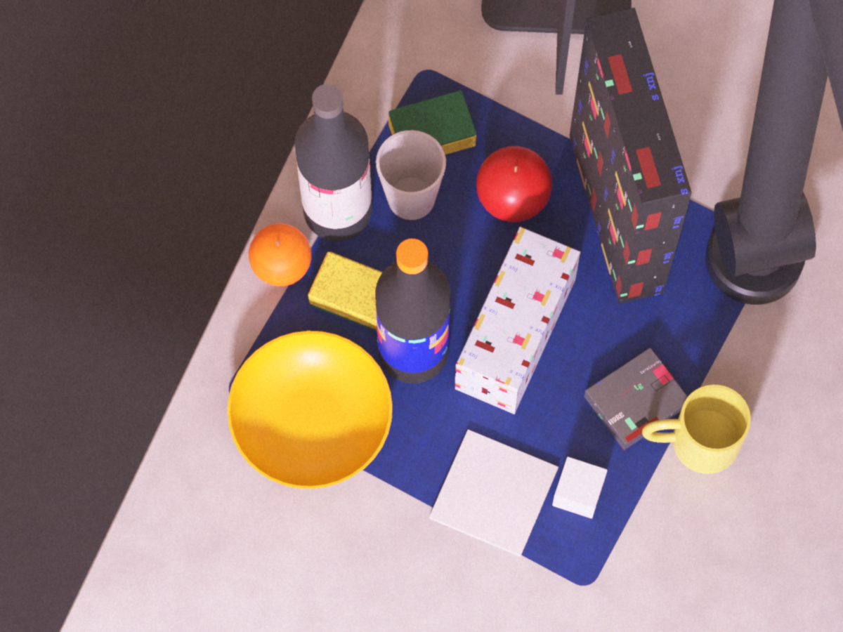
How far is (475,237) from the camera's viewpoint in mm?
2667

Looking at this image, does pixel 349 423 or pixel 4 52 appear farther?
pixel 4 52

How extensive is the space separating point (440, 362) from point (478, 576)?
23.0 cm

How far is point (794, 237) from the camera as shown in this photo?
253.6 centimetres

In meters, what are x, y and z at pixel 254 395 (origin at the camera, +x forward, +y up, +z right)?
(2.592, -0.084, -0.178)

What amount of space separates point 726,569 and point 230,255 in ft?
3.67

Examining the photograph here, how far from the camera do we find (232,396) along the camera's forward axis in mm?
2565

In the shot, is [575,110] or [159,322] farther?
[159,322]

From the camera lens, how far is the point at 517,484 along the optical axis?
2.57 m

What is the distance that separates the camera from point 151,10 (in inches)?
139.95

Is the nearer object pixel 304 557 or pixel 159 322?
pixel 304 557

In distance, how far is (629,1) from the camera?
275.0cm

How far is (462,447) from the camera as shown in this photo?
2.58m

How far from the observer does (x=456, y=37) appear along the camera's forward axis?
9.011ft

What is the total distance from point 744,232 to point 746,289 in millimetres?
100

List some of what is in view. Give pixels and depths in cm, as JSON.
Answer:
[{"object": "bottle", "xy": [412, 315], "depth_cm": 242.2}, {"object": "bowl", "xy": [309, 410], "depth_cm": 259.8}]

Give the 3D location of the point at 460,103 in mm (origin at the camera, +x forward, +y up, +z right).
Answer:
(2680, 235, 43)

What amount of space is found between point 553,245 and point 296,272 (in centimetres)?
27.8
